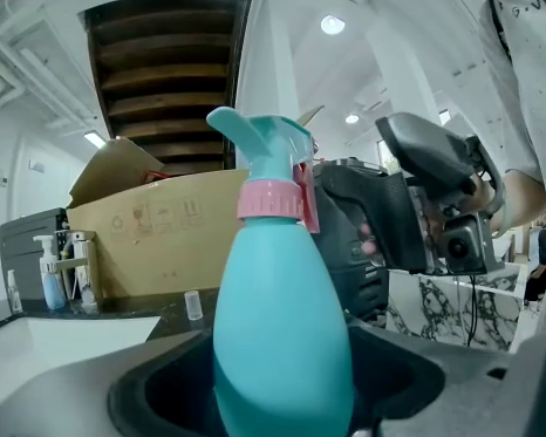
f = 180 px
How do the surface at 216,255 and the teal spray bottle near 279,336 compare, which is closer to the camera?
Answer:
the teal spray bottle near 279,336
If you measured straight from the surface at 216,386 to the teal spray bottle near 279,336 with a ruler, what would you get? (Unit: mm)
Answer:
43 mm
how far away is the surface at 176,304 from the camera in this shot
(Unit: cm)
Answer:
Approximately 30.7 cm.
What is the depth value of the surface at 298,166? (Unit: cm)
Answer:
Roughly 8.7 cm from the viewpoint.
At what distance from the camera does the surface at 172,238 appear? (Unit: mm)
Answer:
Looks like 369 mm.
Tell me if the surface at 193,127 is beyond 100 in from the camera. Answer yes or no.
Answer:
No
